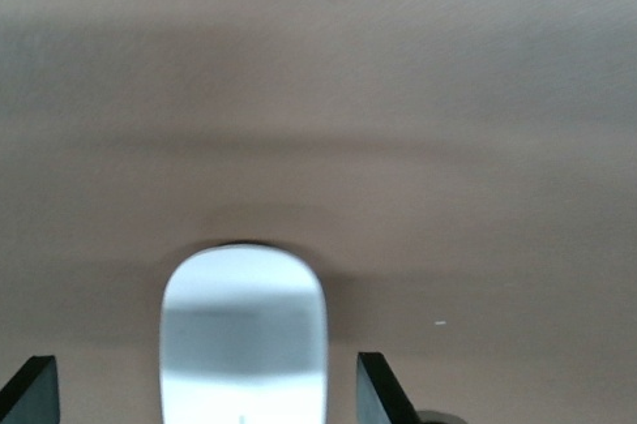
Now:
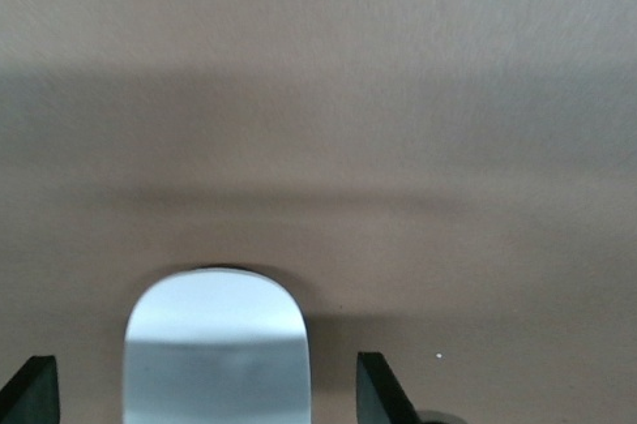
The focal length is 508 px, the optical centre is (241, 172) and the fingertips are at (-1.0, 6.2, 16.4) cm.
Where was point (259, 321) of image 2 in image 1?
[280, 287]
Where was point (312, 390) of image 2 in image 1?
[326, 348]
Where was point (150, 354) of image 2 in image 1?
[184, 319]
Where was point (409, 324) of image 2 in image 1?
[413, 291]
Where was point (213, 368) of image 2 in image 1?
[240, 330]
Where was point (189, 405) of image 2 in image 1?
[219, 362]
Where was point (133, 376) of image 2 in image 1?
[169, 338]
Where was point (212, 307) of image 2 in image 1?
[239, 277]
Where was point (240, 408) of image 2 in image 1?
[264, 365]
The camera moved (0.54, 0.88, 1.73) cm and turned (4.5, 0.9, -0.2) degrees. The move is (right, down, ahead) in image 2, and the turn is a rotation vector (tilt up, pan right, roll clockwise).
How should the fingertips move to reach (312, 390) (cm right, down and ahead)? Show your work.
In image 1: (326, 348)
Lens distortion: small
With the camera's turn undone = (326, 348) rotated by (-4.5, -0.9, 0.2) degrees = (320, 394)
Parallax in x = 320 - 312 = 8 px, too small to triangulate
Depth by eye ~ 17.3 cm
Right of the camera = (x - centre x) * depth / focal length = (312 - 241) * 17.3 / 508 = 2.4 cm
Down from the camera = (y - centre y) * depth / focal length = (390 - 172) * 17.3 / 508 = 7.4 cm
From the fingertips = (right, down, depth) - fingertips = (2.4, 7.4, 17.3) - (-1.0, 6.2, 16.4) = (3.4, 1.2, 0.9) cm
Between the fingers? maybe
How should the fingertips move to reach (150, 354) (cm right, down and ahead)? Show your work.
In image 1: (184, 319)
Lens distortion: small
With the camera's turn undone = (184, 319) rotated by (-4.5, -0.9, 0.2) degrees = (174, 363)
Parallax in x = 174 - 150 = 24 px
Pixels from centre = 174 - 241 = -67 px
Depth = (focal length * move right - pixels from centre * move ahead) / parallax = (508 * 0.54 - (-67) * 1.73) / 24 = (274.32 - (-115.91)) / 24 = 390.23 / 24 = 16.3 cm
Right of the camera = (x - centre x) * depth / focal length = (150 - 241) * 16.3 / 508 = -2.9 cm
Down from the camera = (y - centre y) * depth / focal length = (354 - 172) * 16.3 / 508 = 5.8 cm
From the fingertips = (right, down, depth) - fingertips = (-2.9, 5.8, 16.3) - (-1.0, 6.2, 16.4) = (-1.9, -0.4, -0.1) cm
Between the fingers? yes
